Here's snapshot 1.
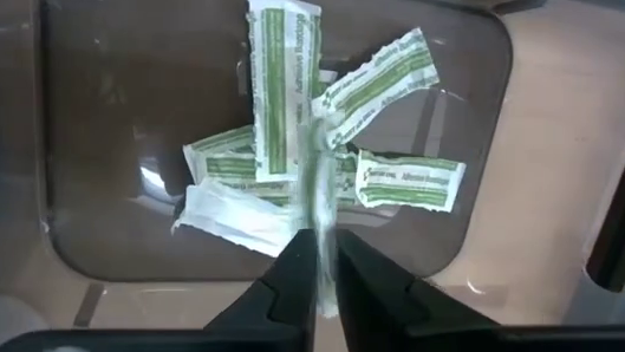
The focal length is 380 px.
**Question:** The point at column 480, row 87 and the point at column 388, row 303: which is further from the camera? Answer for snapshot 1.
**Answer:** the point at column 480, row 87

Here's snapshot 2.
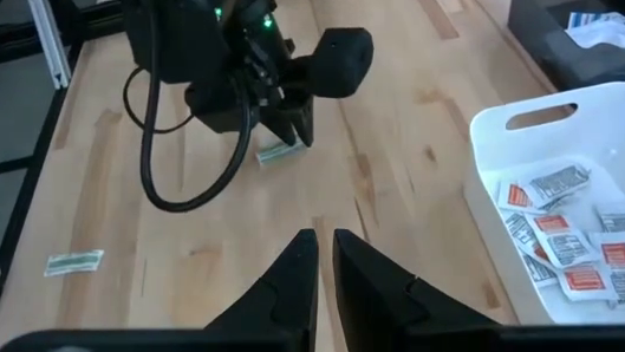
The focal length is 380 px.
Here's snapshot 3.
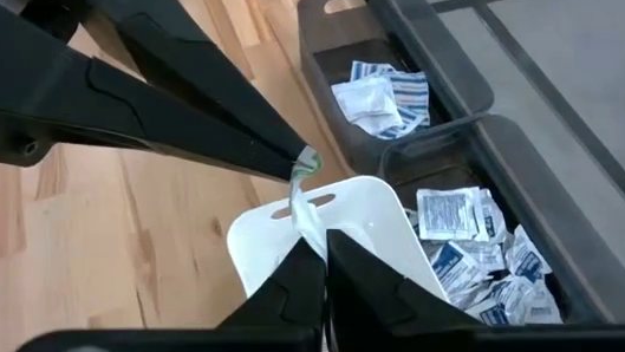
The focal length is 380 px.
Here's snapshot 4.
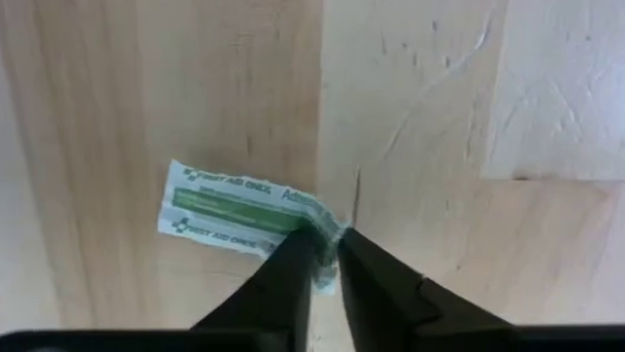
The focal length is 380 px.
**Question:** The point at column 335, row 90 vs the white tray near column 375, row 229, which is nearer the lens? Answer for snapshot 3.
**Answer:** the white tray near column 375, row 229

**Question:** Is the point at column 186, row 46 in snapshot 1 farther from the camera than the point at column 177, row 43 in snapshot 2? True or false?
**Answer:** false

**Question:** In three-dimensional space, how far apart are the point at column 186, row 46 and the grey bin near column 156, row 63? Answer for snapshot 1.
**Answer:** 1.1cm

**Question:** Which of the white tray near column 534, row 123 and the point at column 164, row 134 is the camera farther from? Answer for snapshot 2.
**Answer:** the point at column 164, row 134

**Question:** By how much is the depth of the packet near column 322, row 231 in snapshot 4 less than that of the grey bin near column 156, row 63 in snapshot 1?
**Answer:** 3.4cm

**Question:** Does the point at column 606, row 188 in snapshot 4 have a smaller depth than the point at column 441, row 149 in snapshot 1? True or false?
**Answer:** true

